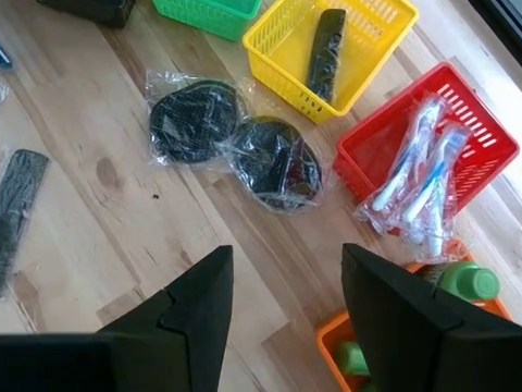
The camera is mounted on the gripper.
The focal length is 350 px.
> If this photo were flipped horizontally, would the bagged dark comb near (19, 186) appear on the left or right side of the gripper?
right
> If I slice the image with a vertical cut through the gripper, which piece, right or left, would not contain the bagged dark comb near (19, 186)?
right
